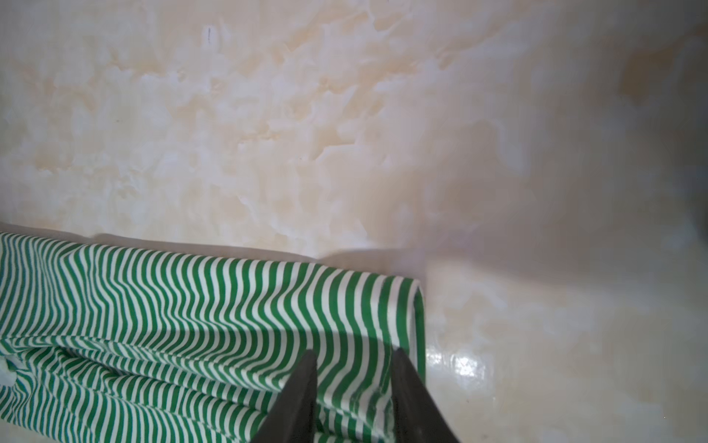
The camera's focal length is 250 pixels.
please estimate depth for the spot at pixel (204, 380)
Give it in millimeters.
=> 182
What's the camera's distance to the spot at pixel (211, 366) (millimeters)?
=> 168
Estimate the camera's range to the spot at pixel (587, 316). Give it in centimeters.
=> 11.7
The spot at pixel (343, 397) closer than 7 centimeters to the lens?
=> No.
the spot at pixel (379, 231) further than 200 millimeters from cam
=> No.
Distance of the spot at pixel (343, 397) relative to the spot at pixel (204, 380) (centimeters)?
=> 11.6
